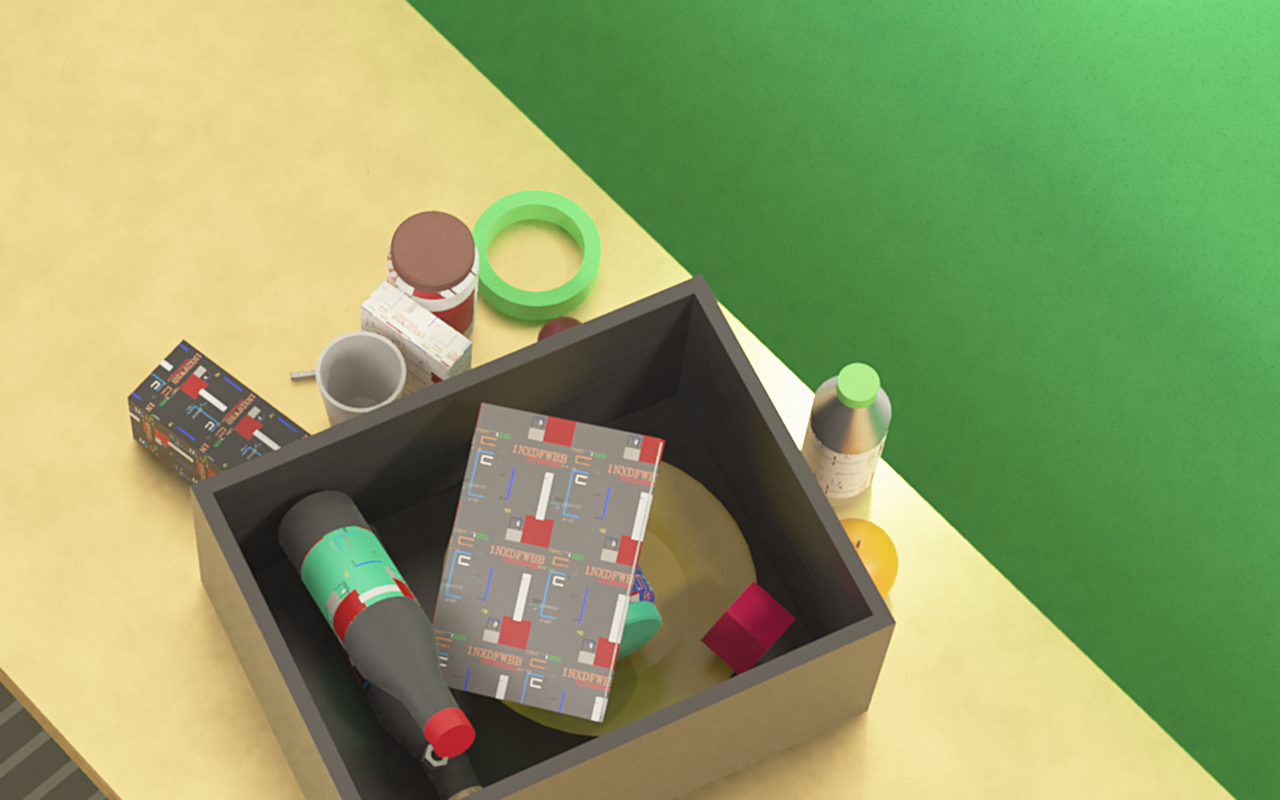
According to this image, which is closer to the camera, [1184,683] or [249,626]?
[249,626]

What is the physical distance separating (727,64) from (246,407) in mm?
705

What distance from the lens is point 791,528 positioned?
8.746ft

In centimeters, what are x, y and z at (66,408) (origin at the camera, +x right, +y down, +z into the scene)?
(-43.1, 0.6, 277.7)

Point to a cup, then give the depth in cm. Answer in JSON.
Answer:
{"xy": [359, 375], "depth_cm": 276.6}

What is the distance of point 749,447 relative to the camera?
268.5 cm

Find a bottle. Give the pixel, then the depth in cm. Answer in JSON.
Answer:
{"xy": [847, 433], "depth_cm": 267.9}

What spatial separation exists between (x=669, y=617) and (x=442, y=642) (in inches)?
7.94

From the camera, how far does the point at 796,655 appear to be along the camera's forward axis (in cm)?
254.3

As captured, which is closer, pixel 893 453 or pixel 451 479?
pixel 451 479

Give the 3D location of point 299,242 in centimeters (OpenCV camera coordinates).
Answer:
(-26.3, -12.1, 285.1)

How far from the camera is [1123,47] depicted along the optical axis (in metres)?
2.702

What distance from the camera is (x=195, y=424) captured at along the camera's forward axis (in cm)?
269.8

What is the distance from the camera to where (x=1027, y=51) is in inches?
110.77

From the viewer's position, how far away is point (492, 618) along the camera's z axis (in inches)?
101.44

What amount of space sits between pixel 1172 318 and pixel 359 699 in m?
0.717

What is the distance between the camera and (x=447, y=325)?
2.722 metres

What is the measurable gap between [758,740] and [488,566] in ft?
0.780

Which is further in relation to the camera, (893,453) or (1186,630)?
(893,453)
